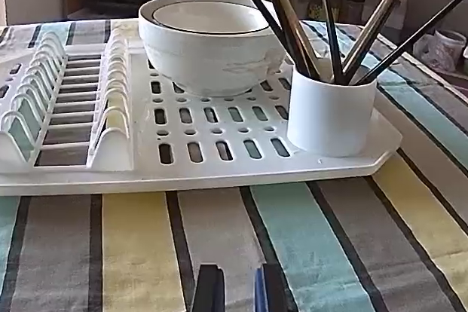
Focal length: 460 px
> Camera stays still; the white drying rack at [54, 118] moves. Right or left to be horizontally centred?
right
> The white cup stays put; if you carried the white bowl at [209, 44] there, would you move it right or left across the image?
right
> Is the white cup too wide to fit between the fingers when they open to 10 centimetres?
no
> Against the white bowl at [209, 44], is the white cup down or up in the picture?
down
